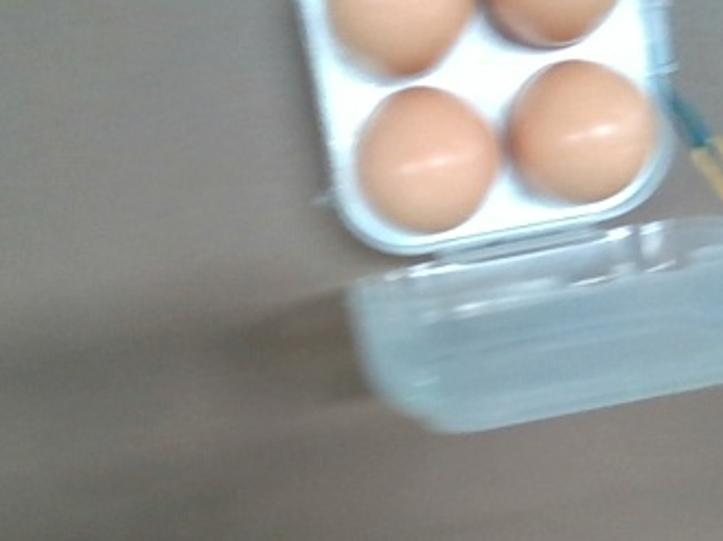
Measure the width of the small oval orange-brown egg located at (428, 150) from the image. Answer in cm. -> 3.9 centimetres.
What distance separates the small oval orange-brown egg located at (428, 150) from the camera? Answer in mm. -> 233 millimetres.
